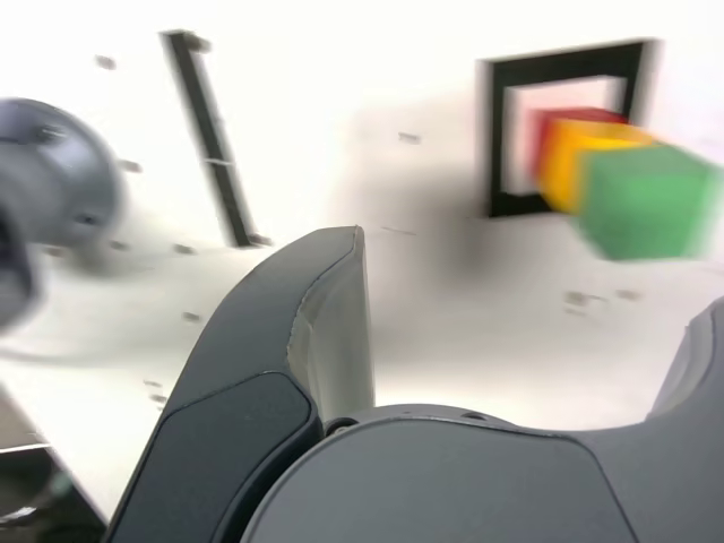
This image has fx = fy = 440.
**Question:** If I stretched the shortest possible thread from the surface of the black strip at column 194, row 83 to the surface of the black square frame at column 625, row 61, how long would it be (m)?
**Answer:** 0.165 m

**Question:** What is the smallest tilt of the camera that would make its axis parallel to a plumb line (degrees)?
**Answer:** 32 deg

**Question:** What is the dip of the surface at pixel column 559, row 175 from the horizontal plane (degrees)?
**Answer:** 87 deg

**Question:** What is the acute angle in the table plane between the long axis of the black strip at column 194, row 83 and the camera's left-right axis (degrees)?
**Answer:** 81 deg

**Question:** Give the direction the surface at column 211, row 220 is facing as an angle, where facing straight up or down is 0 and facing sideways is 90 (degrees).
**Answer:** 0 deg

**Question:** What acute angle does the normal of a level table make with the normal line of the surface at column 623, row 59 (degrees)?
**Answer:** 1 deg

